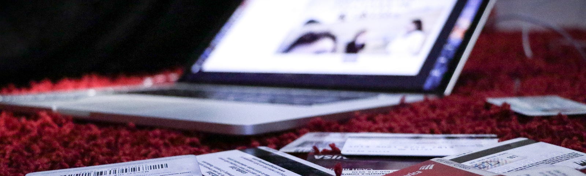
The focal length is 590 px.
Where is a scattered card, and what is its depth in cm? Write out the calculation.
Pixel: (415, 143)
Endpoints: (342, 147), (497, 141)
Size in the image = √((497 − 342)² + (147 − 141)²) = 155 px
Real size ≈ 6.9 cm
Depth = focal length × real size ÷ size in the image = 590 × 6.9 ÷ 155 = 26.3 cm
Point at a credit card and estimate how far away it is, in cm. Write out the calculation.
Pixel: (342, 137)
Endpoints: (279, 149), (496, 135)
Size in the image = √((496 − 279)² + (149 − 135)²) = 217 px
Real size ≈ 10.2 cm
Depth = focal length × real size ÷ size in the image = 590 × 10.2 ÷ 217 = 27.7 cm
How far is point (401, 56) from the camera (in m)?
0.392
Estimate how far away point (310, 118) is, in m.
0.301
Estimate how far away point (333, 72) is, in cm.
42.2
